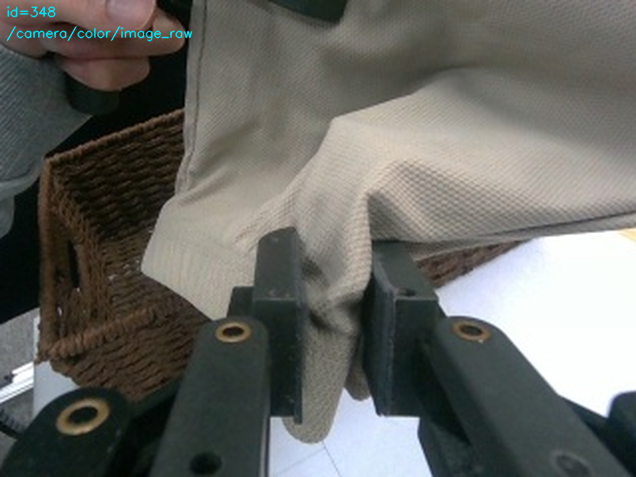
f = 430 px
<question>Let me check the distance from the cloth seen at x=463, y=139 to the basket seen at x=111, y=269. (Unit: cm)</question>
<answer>41.7</answer>
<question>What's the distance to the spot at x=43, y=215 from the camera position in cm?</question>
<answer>32.3</answer>
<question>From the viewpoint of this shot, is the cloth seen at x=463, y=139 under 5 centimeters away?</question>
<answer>no</answer>
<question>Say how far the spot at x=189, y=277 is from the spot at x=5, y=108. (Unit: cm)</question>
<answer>12.1</answer>
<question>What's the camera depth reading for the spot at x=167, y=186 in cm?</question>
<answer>46.7</answer>
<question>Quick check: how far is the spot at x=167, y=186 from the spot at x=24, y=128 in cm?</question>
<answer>28.1</answer>
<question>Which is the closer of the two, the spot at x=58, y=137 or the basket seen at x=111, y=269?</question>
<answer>spot at x=58, y=137</answer>
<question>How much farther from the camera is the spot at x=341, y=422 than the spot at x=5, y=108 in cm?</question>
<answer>11.9</answer>
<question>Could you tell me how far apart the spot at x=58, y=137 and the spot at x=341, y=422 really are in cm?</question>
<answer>24.5</answer>
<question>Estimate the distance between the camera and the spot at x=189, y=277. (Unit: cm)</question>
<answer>14.3</answer>
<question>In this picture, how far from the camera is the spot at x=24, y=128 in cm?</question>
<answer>18.8</answer>
